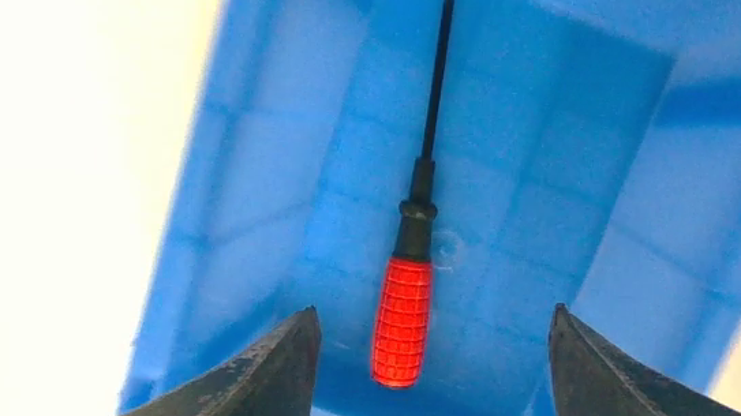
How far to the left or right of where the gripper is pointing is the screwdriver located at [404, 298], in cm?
1.3 cm to the left
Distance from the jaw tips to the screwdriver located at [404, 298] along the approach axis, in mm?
63 mm
